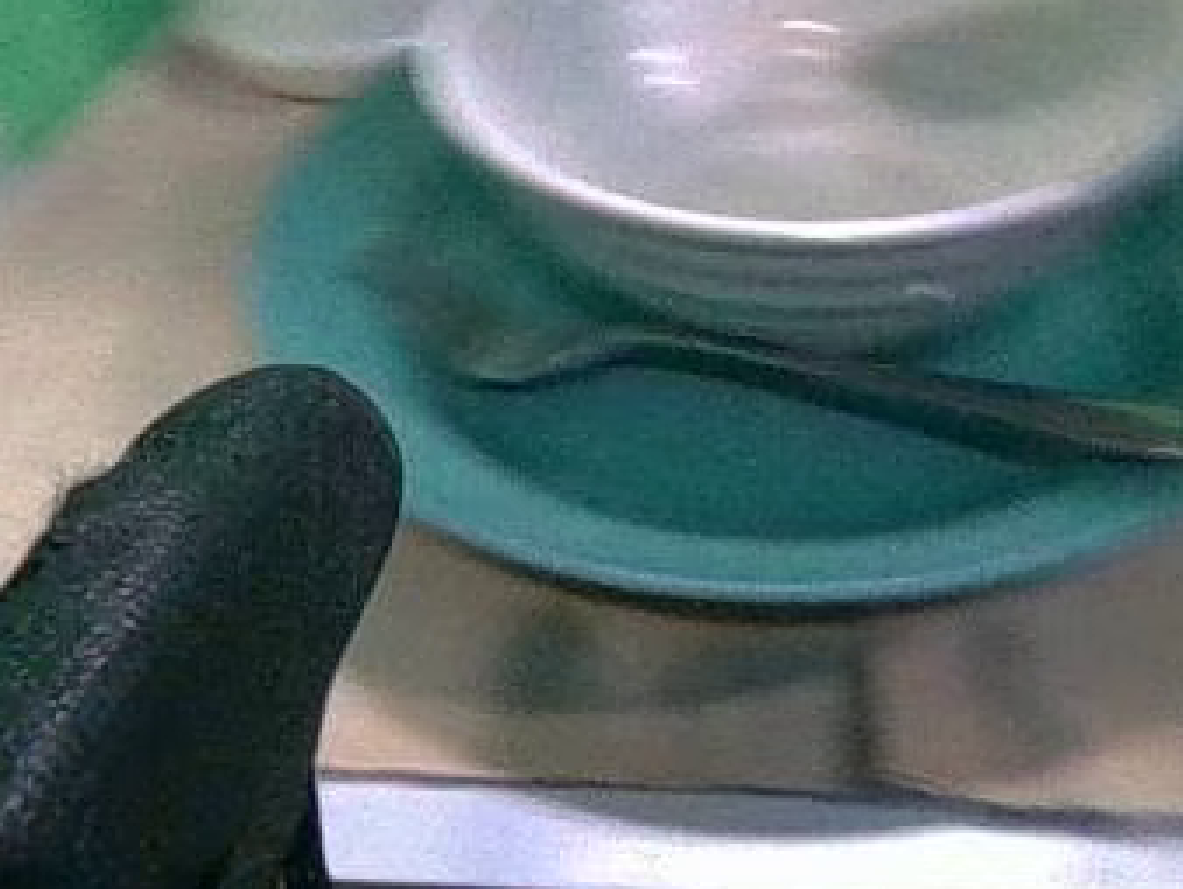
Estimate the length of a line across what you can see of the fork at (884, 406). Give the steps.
Actual span: about 15.7 cm
Edges: (390, 305), (1151, 461)
Span in the image = sqrt((1151 - 390)^2 + (461 - 305)^2) = 777 px
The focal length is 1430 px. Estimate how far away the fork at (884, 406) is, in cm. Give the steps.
Depth = focal length * actual span / span in the image = 1430 * 15.7 / 777 = 28.9 cm
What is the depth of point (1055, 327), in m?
0.299
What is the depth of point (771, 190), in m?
0.345
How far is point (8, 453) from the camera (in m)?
0.297
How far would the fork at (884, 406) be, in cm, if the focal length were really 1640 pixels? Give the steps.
Depth = focal length * actual span / span in the image = 1640 * 15.7 / 777 = 33.1 cm
